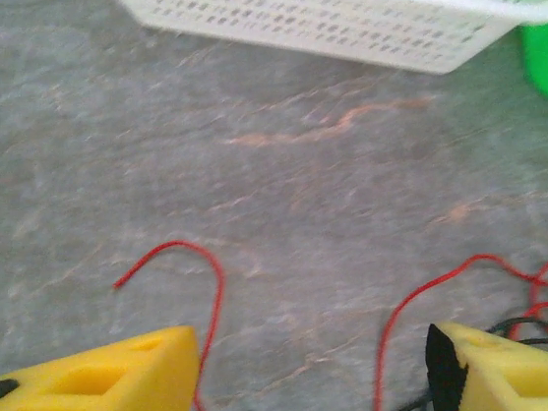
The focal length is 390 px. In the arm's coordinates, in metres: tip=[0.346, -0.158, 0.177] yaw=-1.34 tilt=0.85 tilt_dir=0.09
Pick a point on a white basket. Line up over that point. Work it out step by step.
White basket: at (417, 17)
Spot straight below the gripper: (273, 353)
Gap right in the picture ≈ 0.085 m
Gap up in the picture ≈ 0.201 m
Picture right, in the arm's axes = (cos(yaw), sin(yaw)) = (cos(-1.34), sin(-1.34)) = (0.229, -0.973)
Picture up, in the arm's axes = (-sin(yaw), cos(yaw)) = (0.973, 0.229)
Move = gap right × picture right + gap up × picture up = 0.085 × (0.229, -0.973) + 0.201 × (0.973, 0.229) = (0.215, -0.037) m
Target = tip + move = (0.346, -0.158) + (0.215, -0.037) = (0.561, -0.195) m
Length of the move = √(0.215² + (-0.037)²) = 0.218 m
Lined up already (within 0.02 m)? 0.218 ≥ 0.02, so no
